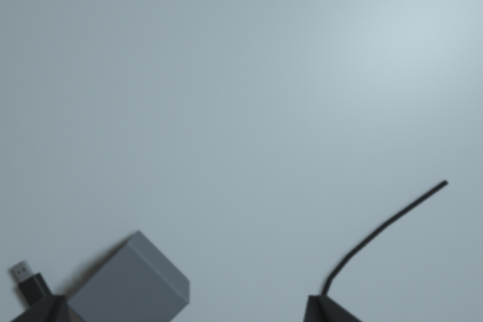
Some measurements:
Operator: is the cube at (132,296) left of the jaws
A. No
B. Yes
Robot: B.
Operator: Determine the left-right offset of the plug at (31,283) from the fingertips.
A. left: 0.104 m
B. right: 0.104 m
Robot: A.
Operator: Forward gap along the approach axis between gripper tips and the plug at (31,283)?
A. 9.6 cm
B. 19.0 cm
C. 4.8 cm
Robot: A.
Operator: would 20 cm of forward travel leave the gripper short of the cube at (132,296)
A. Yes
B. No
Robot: B.
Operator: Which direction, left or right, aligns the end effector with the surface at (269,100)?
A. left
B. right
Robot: B.
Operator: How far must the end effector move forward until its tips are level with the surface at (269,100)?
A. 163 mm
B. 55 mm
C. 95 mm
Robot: A.
